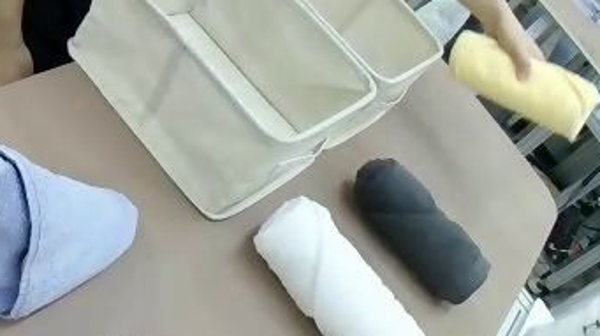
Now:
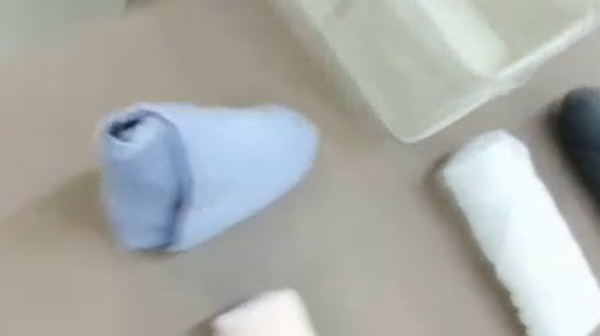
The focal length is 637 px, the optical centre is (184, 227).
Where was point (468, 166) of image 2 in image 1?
[278, 227]
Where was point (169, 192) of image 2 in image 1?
[14, 237]
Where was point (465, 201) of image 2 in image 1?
[279, 260]
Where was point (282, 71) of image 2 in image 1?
[101, 161]
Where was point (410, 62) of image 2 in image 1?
[217, 138]
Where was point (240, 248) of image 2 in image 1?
[75, 316]
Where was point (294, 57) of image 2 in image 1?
[112, 149]
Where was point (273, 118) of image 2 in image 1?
[99, 188]
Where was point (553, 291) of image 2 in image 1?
[373, 328]
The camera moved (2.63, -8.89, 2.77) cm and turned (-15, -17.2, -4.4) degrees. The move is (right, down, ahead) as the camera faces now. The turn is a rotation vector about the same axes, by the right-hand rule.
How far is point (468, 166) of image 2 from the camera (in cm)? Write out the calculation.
In image 1: (278, 227)
Lens distortion: too large to triangulate
Depth by eye ≈ 53.4 cm
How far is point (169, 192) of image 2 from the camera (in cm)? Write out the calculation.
In image 1: (14, 237)
Lens distortion: small
With the camera's turn undone = (14, 237) rotated by (15, 17.2, 4.4) degrees = (214, 63)
Shift in y = 63 - 192 = -129 px
Pixels from centre = 63 - 227 = -164 px
Depth = (focal length × move down - pixels from centre × move ahead) / shift = (637 × (-8.89) - (-164) × 2.77) / (-129) = (-5662.93 - (-454.28)) / (-129) = -5208.65 / (-129) = 40.4 cm
